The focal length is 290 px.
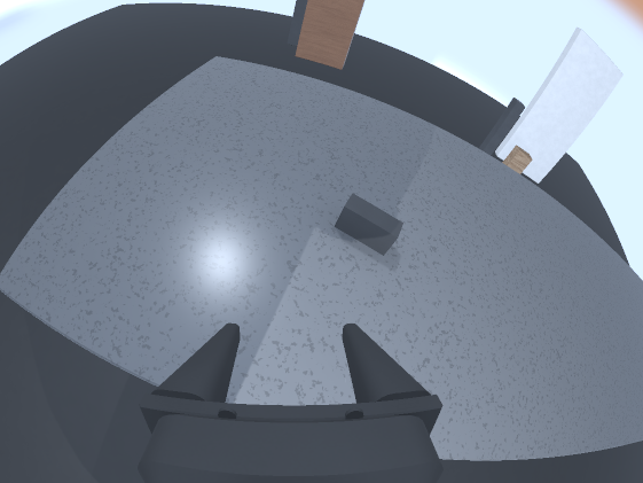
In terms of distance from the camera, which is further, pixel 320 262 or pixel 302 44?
pixel 302 44

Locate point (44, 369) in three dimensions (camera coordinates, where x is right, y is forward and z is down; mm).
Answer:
(-919, 597, 423)

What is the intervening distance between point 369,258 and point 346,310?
75 mm

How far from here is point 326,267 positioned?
31.8 centimetres

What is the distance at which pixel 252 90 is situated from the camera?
505 mm

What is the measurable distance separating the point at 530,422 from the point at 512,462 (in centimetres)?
109.6

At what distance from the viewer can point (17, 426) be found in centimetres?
44.2

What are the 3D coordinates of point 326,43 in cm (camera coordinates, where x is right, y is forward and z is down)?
(9.1, 225.9, -179.4)

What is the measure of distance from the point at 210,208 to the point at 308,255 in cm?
12.6

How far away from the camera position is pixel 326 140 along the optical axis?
0.457 m

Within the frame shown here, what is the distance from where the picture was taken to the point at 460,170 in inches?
21.10

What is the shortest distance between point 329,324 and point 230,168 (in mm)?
235

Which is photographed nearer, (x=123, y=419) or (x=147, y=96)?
(x=123, y=419)

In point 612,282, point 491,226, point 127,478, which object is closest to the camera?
point 491,226

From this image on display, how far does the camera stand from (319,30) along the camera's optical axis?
217.0cm

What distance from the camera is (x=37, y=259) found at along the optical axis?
218mm

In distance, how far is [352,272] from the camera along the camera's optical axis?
325mm
